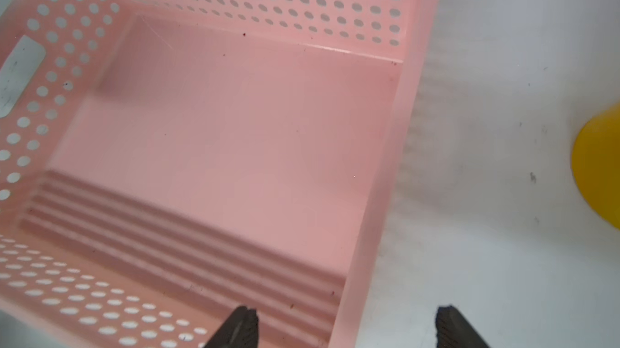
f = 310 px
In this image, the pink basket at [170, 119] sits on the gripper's left.
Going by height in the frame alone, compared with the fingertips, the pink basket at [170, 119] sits higher.
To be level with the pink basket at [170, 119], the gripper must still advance 0.21 meters.
